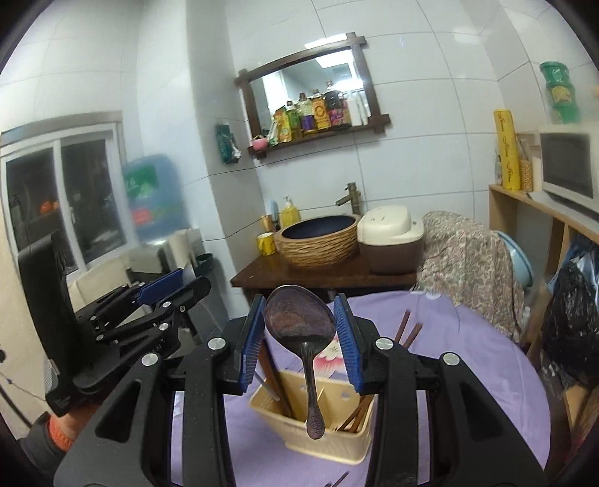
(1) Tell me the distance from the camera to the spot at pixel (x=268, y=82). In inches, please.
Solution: 42.2 in
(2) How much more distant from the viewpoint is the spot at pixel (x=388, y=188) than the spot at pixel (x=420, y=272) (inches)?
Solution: 14.2 in
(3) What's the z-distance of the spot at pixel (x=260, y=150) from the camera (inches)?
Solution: 45.1 in
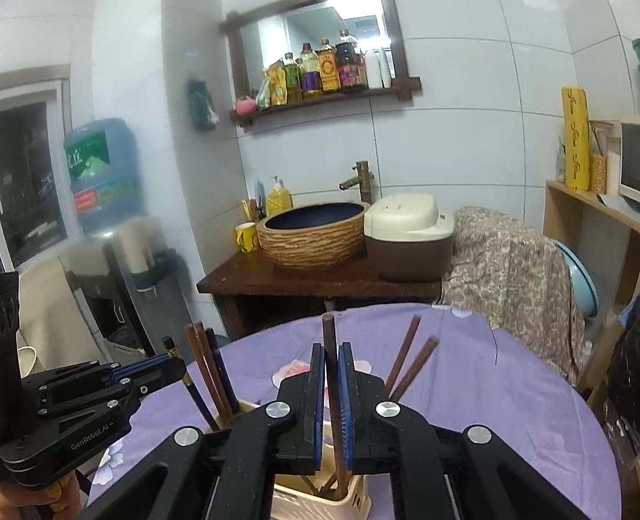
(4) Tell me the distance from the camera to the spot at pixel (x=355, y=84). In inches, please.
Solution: 34.7 in
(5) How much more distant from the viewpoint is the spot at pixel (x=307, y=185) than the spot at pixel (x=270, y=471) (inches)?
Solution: 45.0 in
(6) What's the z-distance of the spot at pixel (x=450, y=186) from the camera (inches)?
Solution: 40.7 in
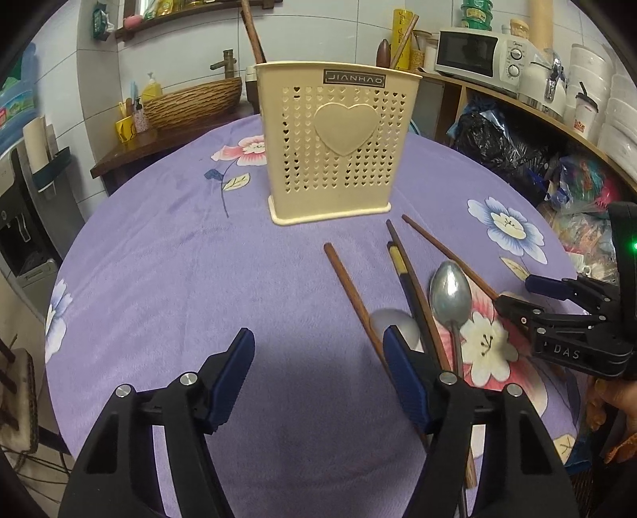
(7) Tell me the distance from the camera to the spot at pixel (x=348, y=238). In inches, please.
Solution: 8.9 in
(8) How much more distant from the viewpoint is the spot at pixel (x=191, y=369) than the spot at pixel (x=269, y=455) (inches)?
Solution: 1.3 in
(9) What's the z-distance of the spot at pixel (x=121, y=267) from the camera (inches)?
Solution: 7.5 in
